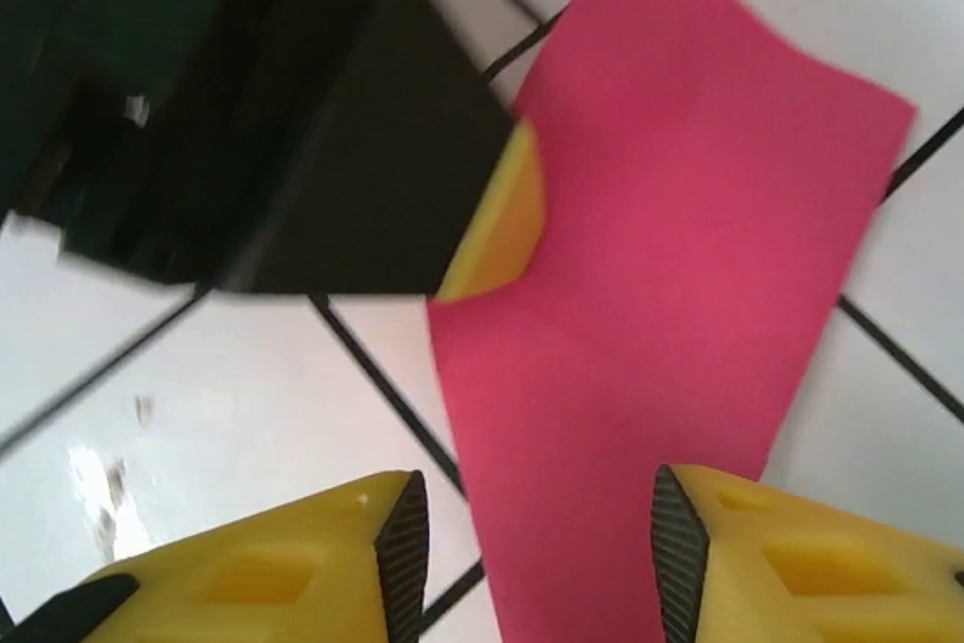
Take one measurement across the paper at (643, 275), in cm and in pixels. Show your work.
True span: about 17.0 cm
Edge pixels: (497, 610), (755, 19)
Span in pixels = sqrt((755 - 497)^2 + (610 - 19)^2) = 645 px
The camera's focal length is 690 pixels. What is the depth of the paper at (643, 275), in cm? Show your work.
Depth = focal length * true span / span in pixels = 690 * 17.0 / 645 = 18.2 cm
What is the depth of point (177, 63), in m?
0.071
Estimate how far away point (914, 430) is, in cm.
16.3
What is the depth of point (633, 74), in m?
0.192
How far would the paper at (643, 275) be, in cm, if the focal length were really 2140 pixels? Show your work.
Depth = focal length * true span / span in pixels = 2140 * 17.0 / 645 = 56.4 cm
